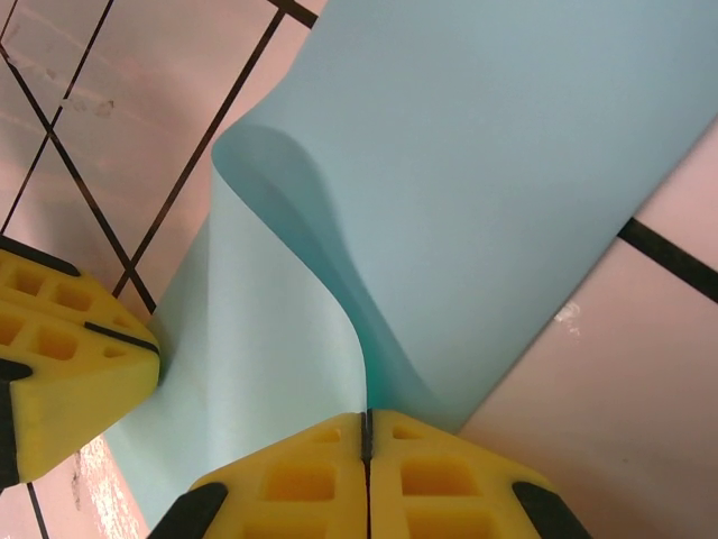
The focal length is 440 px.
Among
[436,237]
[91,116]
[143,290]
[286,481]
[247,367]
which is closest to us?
[286,481]

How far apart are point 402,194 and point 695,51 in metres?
0.06

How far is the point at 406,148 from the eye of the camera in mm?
98

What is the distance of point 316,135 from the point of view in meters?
0.11

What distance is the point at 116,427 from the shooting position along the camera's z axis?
14.8 centimetres

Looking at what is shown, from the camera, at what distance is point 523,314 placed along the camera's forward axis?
0.272ft

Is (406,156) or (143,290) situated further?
(143,290)

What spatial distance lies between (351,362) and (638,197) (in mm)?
64

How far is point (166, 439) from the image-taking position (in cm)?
13.4

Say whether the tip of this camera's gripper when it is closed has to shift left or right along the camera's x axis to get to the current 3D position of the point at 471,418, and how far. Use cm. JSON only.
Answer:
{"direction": "right", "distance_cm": 2.0}

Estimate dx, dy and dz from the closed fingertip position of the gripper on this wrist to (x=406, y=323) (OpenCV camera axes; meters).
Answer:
(0.008, -0.024, 0.001)

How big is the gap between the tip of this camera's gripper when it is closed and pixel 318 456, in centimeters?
2.3

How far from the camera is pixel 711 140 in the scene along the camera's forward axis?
71 millimetres

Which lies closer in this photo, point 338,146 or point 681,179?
point 681,179

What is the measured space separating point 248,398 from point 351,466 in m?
0.05

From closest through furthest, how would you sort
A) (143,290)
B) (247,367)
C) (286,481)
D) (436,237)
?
1. (286,481)
2. (436,237)
3. (247,367)
4. (143,290)

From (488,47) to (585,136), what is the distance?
0.03 m

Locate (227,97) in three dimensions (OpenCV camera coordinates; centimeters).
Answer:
(-4.1, -5.5, 13.7)

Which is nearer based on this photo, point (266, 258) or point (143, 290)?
point (266, 258)

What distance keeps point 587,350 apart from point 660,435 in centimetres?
1.6

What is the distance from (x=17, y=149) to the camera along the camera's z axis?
21.8 centimetres

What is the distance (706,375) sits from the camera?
0.07m

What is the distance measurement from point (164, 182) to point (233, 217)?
4.5 cm

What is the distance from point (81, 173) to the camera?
0.18 metres

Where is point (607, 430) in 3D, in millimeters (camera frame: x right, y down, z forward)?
(42, 26, 74)

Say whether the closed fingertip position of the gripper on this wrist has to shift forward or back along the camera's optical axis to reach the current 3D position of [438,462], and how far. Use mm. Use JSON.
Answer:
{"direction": "back", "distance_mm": 23}

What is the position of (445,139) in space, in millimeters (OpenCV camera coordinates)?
(18, -28, 93)
